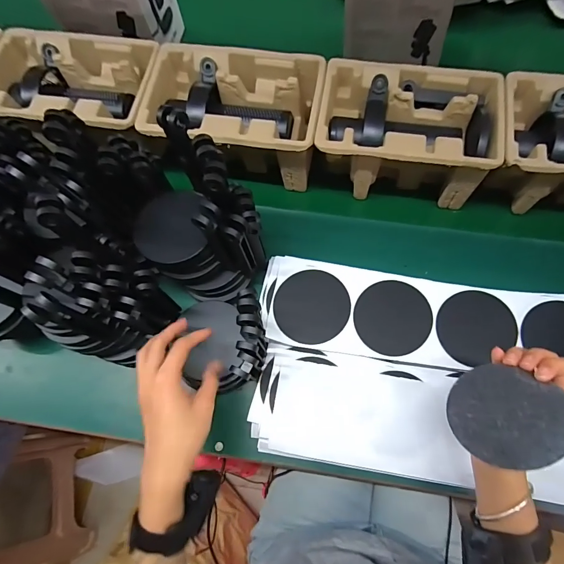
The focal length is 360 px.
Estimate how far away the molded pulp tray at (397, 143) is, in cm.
49.2
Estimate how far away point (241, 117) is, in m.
0.459
